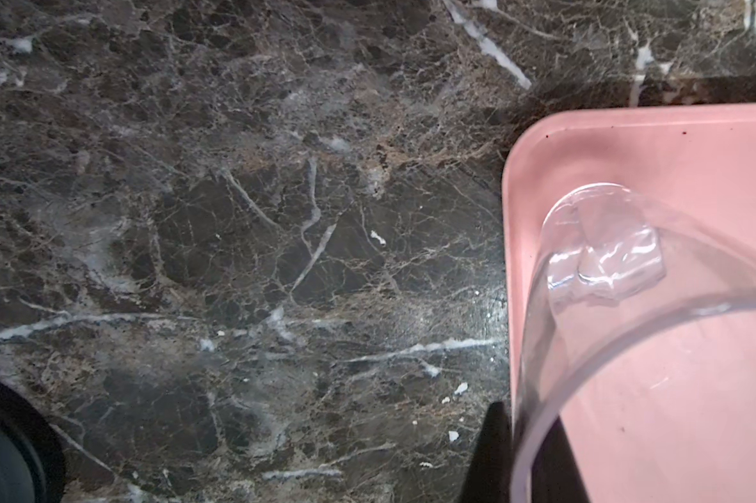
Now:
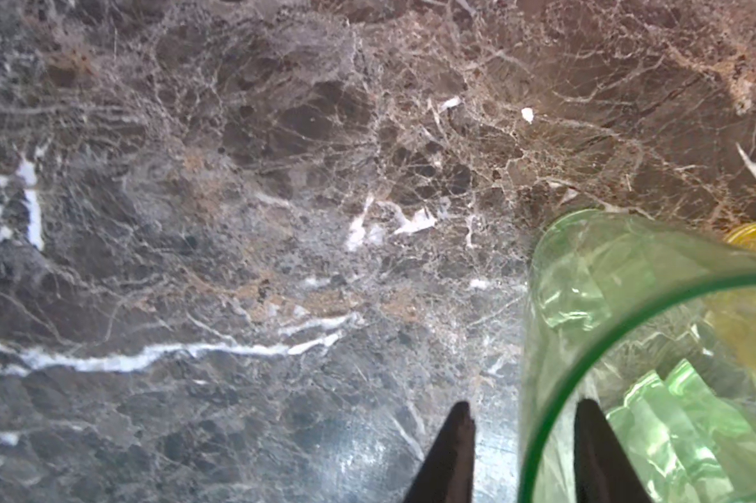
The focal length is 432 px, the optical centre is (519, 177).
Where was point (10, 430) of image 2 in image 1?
[22, 37]
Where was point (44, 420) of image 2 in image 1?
[50, 19]
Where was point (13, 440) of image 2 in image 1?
[29, 48]
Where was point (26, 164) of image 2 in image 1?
out of view
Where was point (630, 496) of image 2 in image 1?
on the gripper
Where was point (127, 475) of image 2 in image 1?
[147, 66]
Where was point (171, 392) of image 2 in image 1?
out of view
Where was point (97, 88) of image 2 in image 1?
out of view
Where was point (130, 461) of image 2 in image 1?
[145, 49]
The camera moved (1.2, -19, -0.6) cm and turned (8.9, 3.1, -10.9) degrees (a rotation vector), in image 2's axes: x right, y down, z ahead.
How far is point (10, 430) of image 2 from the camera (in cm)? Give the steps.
Match in image 1: (22, 37)
Lens distortion: small, but non-square pixels can throw off triangulation
Depth ≈ 20.9 cm
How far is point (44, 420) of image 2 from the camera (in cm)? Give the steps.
Match in image 1: (50, 19)
Lens distortion: small, but non-square pixels can throw off triangulation
Depth ≈ 20.9 cm
